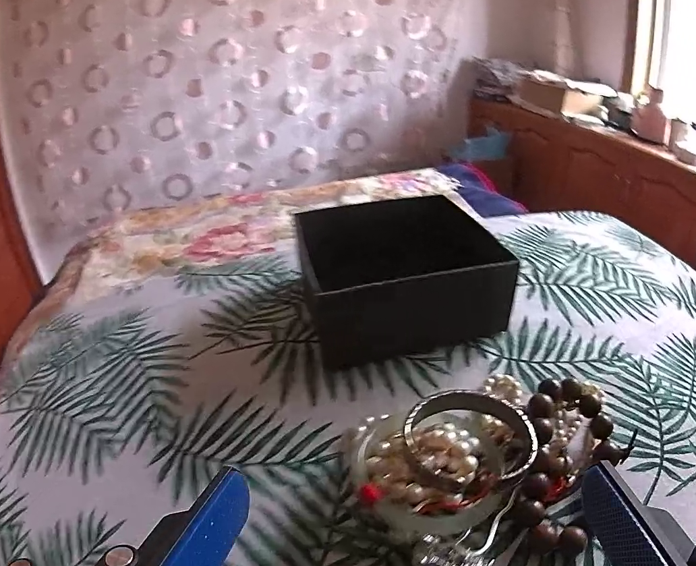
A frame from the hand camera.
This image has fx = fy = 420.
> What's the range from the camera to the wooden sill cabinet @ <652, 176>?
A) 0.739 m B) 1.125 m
B)
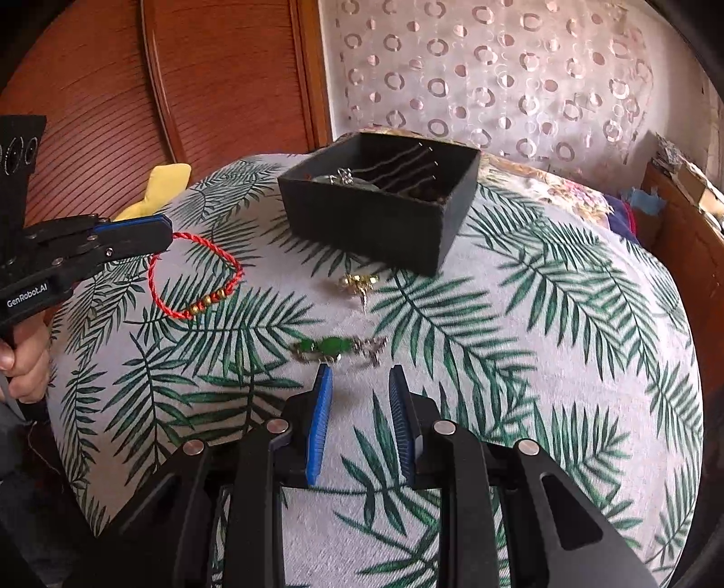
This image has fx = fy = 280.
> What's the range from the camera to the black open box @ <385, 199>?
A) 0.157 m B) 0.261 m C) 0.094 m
A)
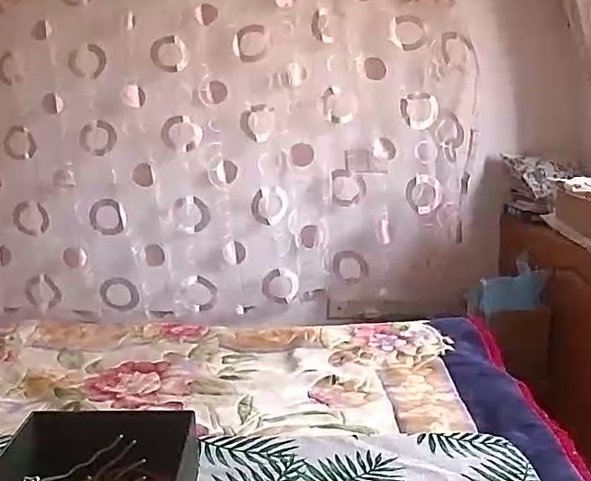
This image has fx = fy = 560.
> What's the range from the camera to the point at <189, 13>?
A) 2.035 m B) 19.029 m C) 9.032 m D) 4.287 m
A)
